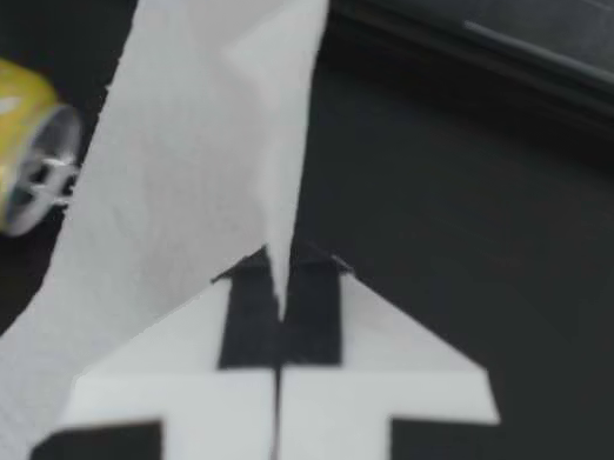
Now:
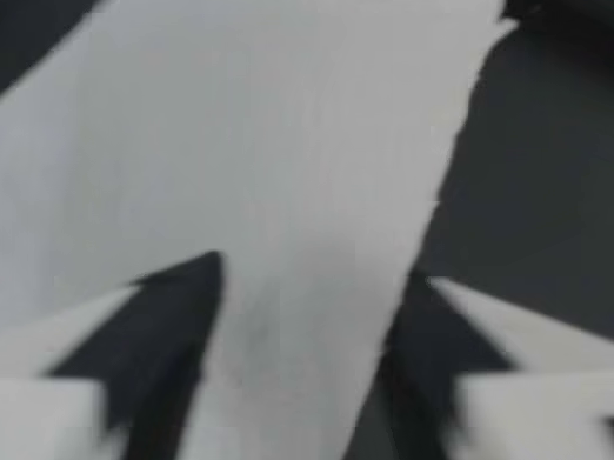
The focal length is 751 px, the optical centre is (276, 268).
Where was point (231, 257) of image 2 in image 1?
[274, 243]
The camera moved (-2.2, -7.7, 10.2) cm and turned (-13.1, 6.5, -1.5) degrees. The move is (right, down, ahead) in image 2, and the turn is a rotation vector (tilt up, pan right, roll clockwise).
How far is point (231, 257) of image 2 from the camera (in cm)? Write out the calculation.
Match in image 1: (274, 243)
Lens distortion: small
Corrected for the turn = (274, 243) rotated by (13.1, -6.5, 1.5) degrees = (189, 65)
Parallax in y = 65 - 257 = -192 px
Pixels from centre = 65 - 268 = -203 px
Depth = (focal length × move down - pixels from centre × move ahead) / parallax = (751 × (-7.7) - (-203) × 10.2) / (-192) = (-5782.7 - (-2070.6)) / (-192) = -3712.1 / (-192) = 19.3 cm
